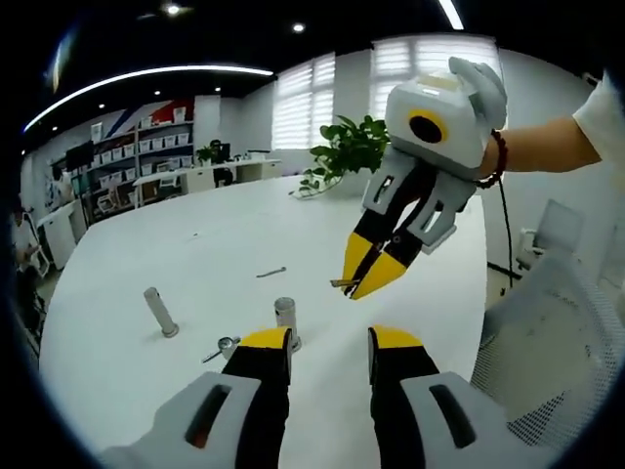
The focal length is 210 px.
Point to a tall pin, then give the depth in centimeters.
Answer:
(160, 310), 16.8 centimeters

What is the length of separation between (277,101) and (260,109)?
72.7 centimetres

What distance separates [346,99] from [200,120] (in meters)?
3.767

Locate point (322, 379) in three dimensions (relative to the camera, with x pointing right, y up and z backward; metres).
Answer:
(-0.004, -0.138, -0.169)

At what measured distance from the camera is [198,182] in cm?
240.9

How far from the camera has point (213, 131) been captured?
4.186 m

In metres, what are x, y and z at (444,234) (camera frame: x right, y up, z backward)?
(0.085, 0.003, -0.131)

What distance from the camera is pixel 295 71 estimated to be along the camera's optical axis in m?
3.094

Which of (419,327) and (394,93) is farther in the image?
(419,327)

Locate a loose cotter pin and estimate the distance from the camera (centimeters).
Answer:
(270,274), 33.0 centimeters

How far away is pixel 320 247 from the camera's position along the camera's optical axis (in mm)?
426

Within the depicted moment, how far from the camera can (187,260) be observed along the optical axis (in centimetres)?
34.2

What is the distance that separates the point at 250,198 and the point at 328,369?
29.15 inches

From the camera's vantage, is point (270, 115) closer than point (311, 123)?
No

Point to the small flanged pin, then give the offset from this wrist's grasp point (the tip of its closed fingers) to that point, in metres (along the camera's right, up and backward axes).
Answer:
(228,344), offset (-0.079, -0.023, -0.015)

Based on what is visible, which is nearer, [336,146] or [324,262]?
[324,262]

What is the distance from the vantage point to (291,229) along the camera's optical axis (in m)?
0.507

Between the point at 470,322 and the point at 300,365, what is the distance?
0.241 m

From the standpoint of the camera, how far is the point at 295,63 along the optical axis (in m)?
3.001

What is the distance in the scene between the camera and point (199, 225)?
0.508 m

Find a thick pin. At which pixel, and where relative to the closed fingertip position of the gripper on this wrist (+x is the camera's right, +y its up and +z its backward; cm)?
(286, 318), offset (-4.0, -1.4, -6.2)
